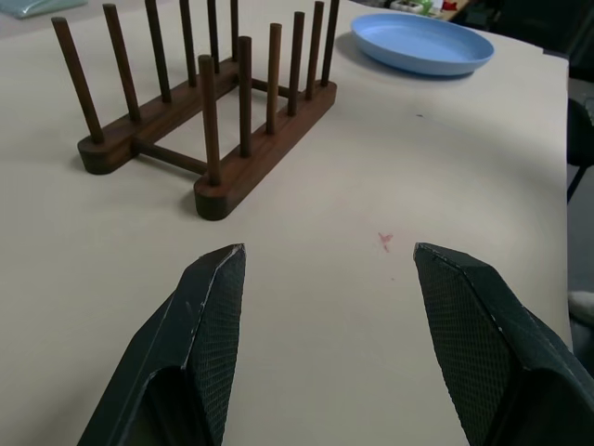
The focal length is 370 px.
Please report the distance between the lens and point <501, 224>.
The depth of point <501, 224> is 10.1 in.
the depth at point <69, 185>?
The distance from the camera to point <69, 185> is 9.6 in.
point <549, 98> or point <43, 174> nearer to camera
In the depth comparison of point <549, 98> and point <43, 174>, the closer one is point <43, 174>.
What's the as-the-crow-flies distance from point <43, 174> to point <501, 224>?
The vector from point <43, 174> to point <501, 224> has a length of 12.6 in.
Compute the norm of the vector from point <69, 185> to point <549, 98>.
The vector from point <69, 185> to point <549, 98> has a length of 20.4 in.
6.8 in — is point <368, 126> closer than that to the camera?
No.
Compute the depth of point <384, 100> in camera coordinates.
The image puts point <384, 100> at a depth of 15.2 in.
